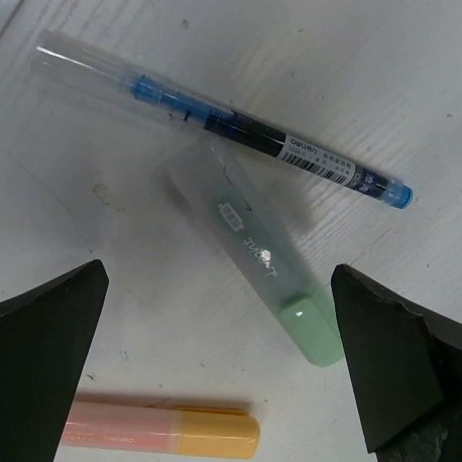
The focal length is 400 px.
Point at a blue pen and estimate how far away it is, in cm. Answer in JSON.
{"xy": [71, 61], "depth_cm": 12.7}
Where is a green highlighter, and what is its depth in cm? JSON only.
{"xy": [206, 171], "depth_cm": 13.8}
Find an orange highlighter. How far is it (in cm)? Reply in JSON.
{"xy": [208, 432], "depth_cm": 19.5}
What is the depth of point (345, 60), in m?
0.136
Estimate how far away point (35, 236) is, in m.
0.154
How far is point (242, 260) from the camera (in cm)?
15.5
